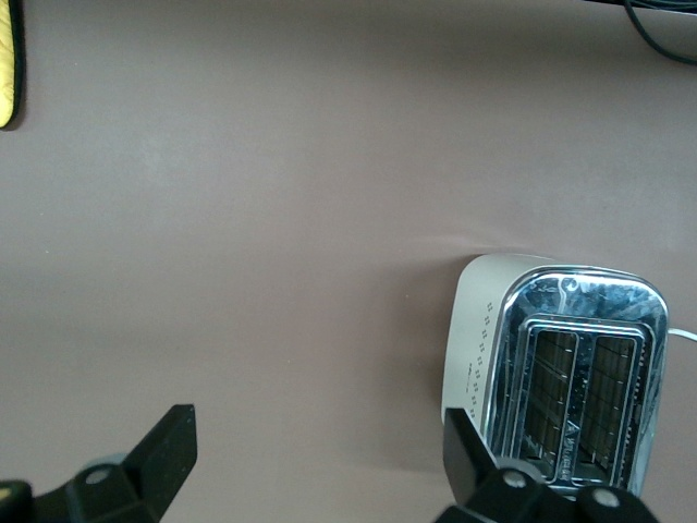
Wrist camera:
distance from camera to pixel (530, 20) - 51.2 centimetres
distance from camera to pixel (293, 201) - 53.0 centimetres
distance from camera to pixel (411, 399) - 55.6 centimetres
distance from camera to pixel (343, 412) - 55.7 centimetres
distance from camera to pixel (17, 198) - 52.6 centimetres
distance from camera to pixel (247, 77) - 51.5 centimetres
